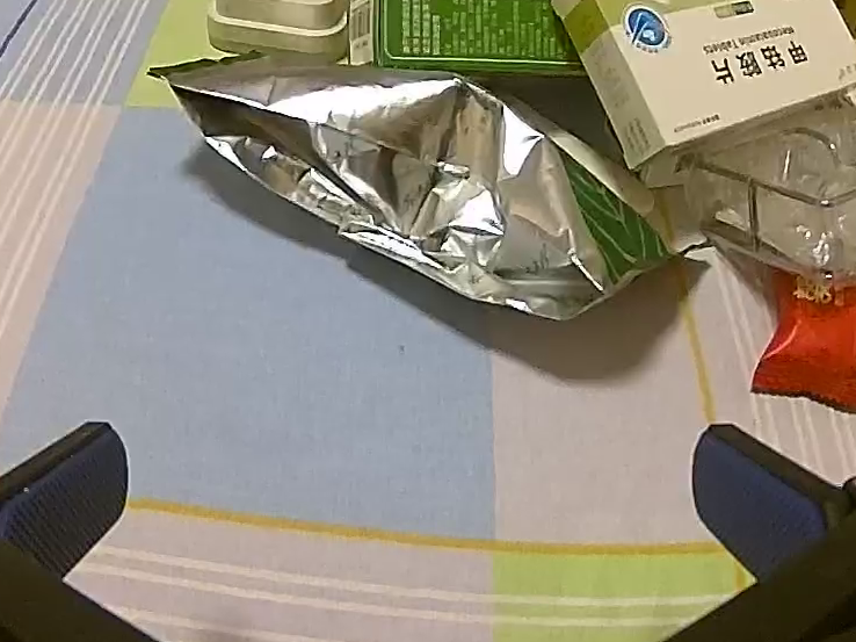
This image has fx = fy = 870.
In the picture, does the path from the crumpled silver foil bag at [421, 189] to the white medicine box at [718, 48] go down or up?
up

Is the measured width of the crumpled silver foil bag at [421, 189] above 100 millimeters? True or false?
false

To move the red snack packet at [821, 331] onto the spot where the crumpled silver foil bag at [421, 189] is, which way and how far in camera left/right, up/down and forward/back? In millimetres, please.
left: 131 millimeters, up: 46 millimeters, forward: 16 millimeters

